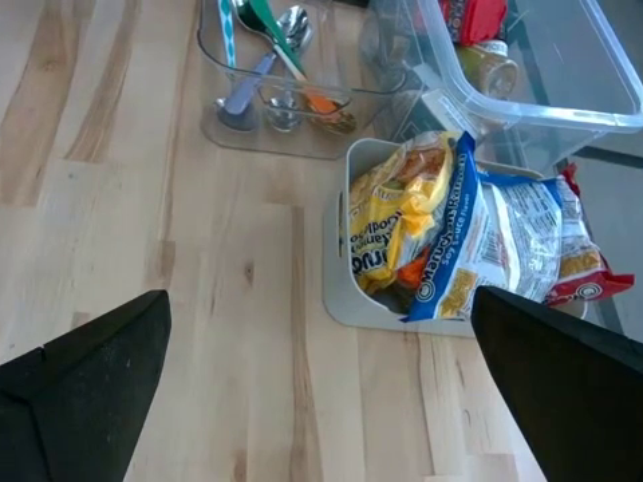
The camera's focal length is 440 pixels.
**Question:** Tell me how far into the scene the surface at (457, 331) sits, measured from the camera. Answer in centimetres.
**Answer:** 37.8 centimetres

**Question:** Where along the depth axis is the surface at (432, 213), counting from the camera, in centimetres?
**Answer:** 30.0 centimetres

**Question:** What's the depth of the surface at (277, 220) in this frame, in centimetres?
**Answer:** 38.8 centimetres

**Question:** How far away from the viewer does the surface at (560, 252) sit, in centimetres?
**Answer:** 33.2 centimetres

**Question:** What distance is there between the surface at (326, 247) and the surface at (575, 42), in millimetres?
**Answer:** 307 millimetres

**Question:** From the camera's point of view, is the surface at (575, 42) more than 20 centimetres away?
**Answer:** Yes

